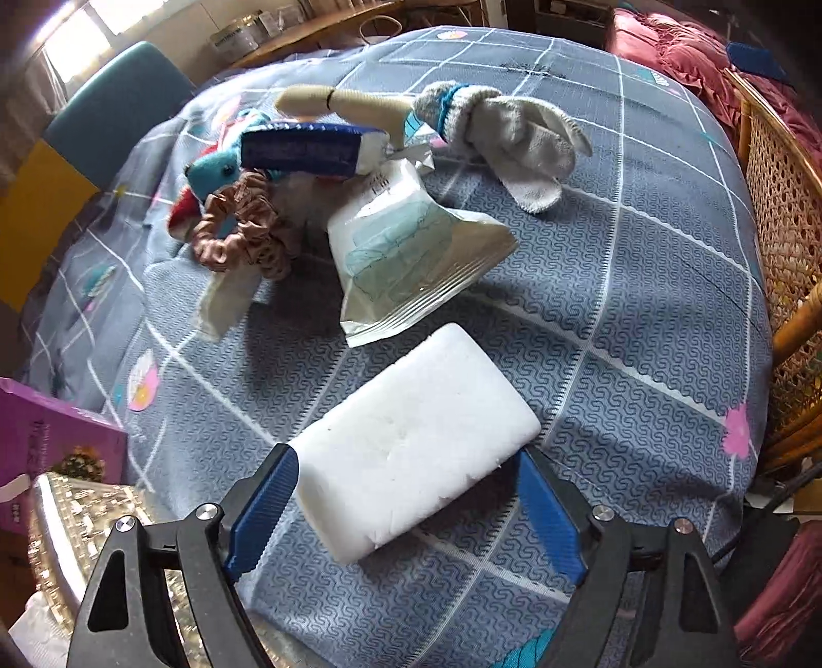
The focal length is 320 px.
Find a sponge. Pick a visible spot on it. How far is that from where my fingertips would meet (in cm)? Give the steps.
Where the fingertips would meet: at (403, 440), depth ~ 13.1 cm
Sponge: at (441, 418), depth ~ 10.6 cm
Forward = object depth - fingertip depth = 10.6 - 13.1 = -2.5 cm
Right of the fingertips ~ 1.3 cm
Down from the fingertips ~ -1.4 cm
Total distance = sqrt(forward**2 + right**2 + down**2) = sqrt((-2.5)**2 + 1.3**2 + (-1.4)**2) = 3.1 cm
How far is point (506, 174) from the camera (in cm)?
14.7
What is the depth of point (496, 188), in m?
0.154
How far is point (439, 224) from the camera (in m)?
0.108
